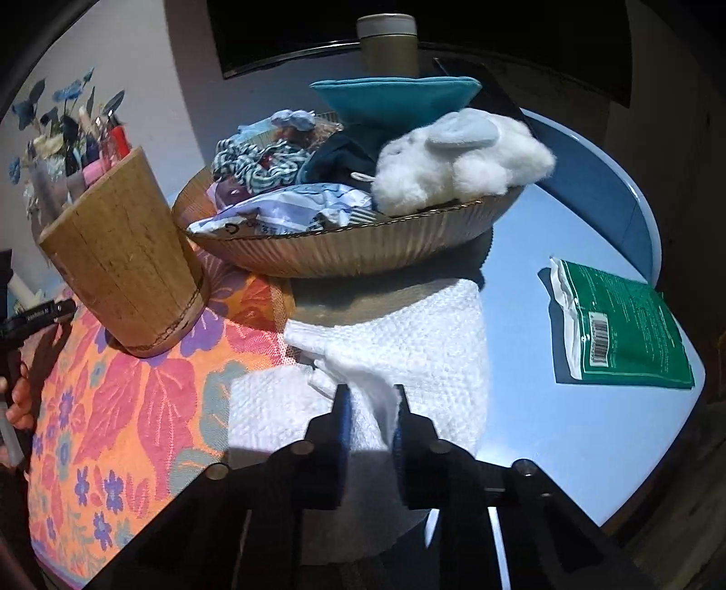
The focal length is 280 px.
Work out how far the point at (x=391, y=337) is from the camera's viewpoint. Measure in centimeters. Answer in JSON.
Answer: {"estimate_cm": 13.7}
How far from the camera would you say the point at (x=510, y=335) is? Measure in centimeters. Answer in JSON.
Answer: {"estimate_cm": 14.6}
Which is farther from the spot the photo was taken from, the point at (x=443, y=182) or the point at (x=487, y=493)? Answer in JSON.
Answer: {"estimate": "point at (x=443, y=182)"}
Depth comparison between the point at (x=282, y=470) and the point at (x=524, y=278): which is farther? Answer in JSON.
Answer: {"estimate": "point at (x=524, y=278)"}
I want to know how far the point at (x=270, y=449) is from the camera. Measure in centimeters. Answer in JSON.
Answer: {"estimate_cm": 11.1}
